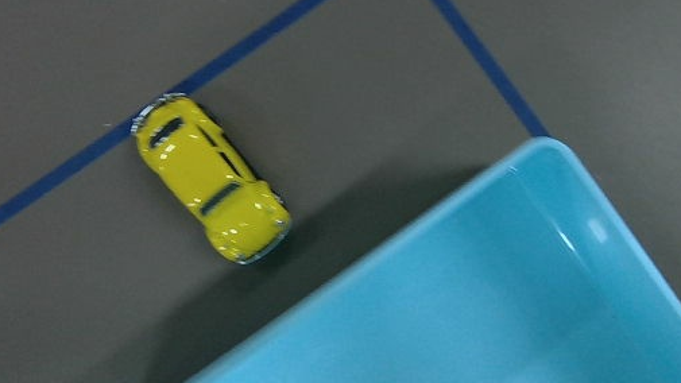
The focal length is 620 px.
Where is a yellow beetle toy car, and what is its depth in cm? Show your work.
Position in the image: (184, 146)
Edges: (149, 104), (269, 250)
Span in pixels = √((269 - 149)² + (250 - 104)²) = 189 px
Physical span ≈ 11.8 cm
Depth = focal length × physical span / span in pixels = 620 × 11.8 / 189 = 38.7 cm
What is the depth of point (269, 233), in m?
0.373
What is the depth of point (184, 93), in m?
0.402
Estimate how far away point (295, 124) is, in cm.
40.0
